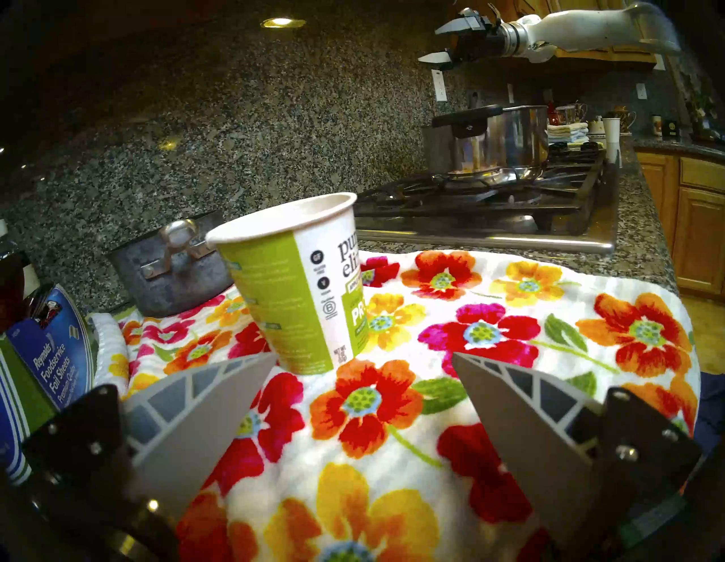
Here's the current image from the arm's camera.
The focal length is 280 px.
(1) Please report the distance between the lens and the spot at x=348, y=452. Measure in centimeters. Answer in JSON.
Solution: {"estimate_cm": 11.3}
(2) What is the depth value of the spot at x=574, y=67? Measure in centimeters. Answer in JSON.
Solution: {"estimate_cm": 133.9}
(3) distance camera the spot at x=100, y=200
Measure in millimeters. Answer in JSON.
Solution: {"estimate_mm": 366}
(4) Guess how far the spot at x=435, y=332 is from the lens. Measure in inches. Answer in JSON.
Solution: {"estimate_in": 6.9}
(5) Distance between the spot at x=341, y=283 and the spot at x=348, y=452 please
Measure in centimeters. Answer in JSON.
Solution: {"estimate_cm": 8.1}
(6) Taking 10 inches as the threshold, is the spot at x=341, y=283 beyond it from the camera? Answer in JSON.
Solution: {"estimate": false}
